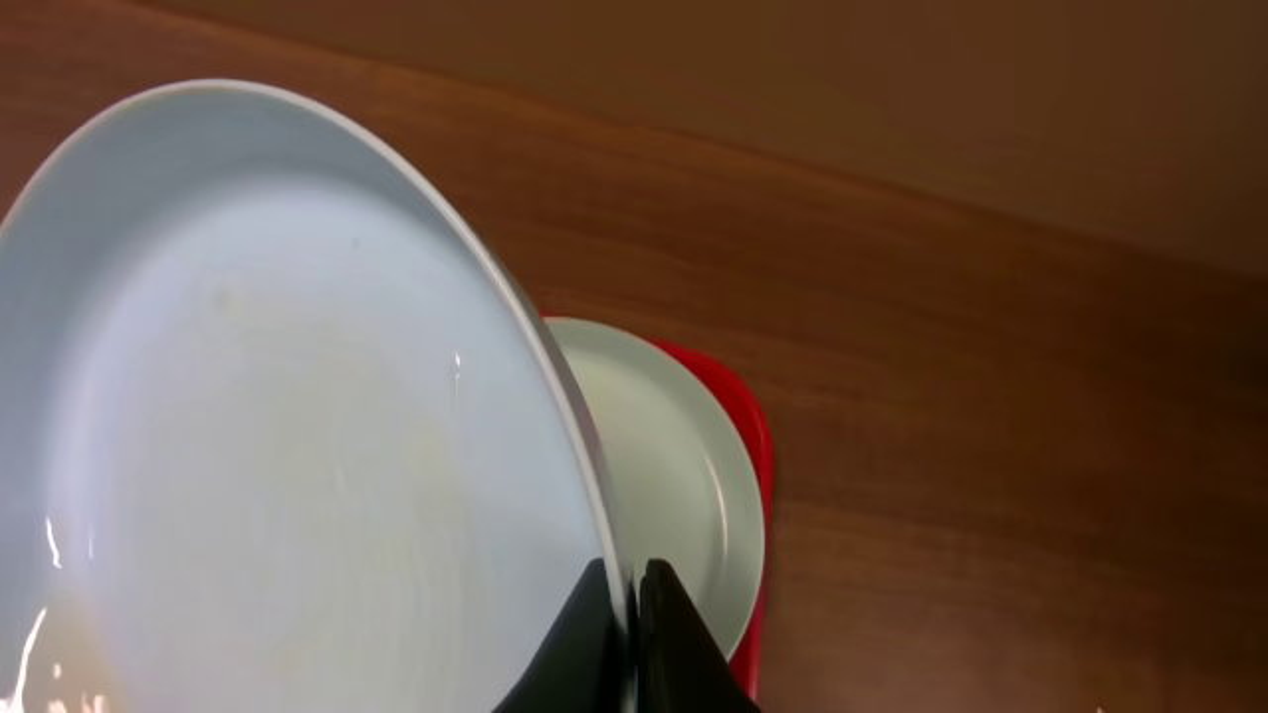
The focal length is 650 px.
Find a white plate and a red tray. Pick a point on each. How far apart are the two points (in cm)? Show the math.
White plate: pixel (680, 466), depth ≈ 31.3 cm
Red tray: pixel (734, 395), depth ≈ 32.7 cm
Gap across the image ≈ 4.4 cm
Depth gap = 32.7 − 31.3 = 1.4 cm
Distance = √(gap across the image² + depth gap²) = √(4.4² + 1.4²) = 4.6 cm
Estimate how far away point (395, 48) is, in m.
0.373
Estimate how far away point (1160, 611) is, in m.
0.350
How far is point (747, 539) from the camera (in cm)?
29.4
